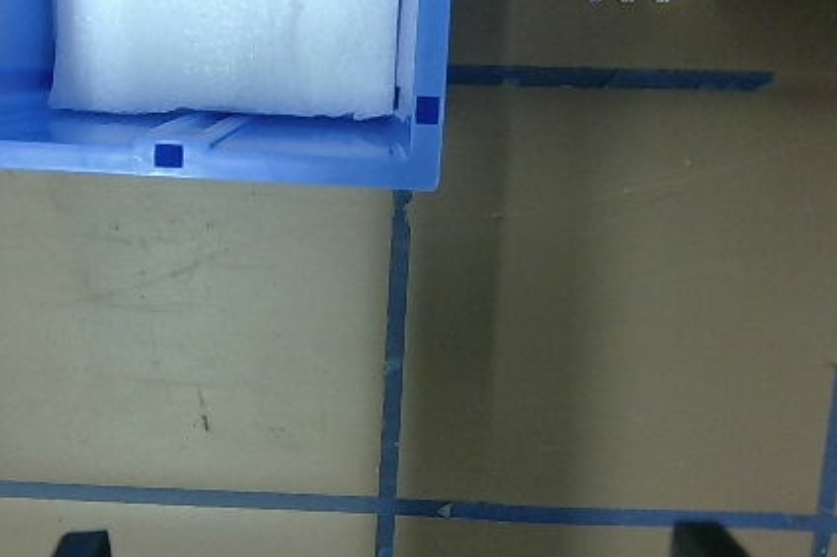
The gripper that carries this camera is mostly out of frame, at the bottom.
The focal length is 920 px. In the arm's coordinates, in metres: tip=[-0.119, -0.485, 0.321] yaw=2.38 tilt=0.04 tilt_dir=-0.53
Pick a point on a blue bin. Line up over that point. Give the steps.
Blue bin: at (170, 153)
Going straight down, the gripper lands at: (368, 254)
Error right in the picture ≈ -0.073 m
Error up in the picture ≈ 0.063 m
Picture right, in the arm's axes = (cos(yaw), sin(yaw)) = (cos(2.38), sin(2.38)) = (-0.724, 0.690)
Picture up, in the arm's axes = (-sin(yaw), cos(yaw)) = (-0.690, -0.724)
Move = error right × picture right + error up × picture up = -0.073 × (-0.724, 0.690) + 0.063 × (-0.690, -0.724) = (0.009, -0.096) m
Target = tip + move = (-0.119, -0.485) + (0.009, -0.096) = (-0.110, -0.581) m
Length of the move = √(0.009² + (-0.096)²) = 0.096 m
Lined up already (within 0.02 m)? 0.096 ≥ 0.02, so no
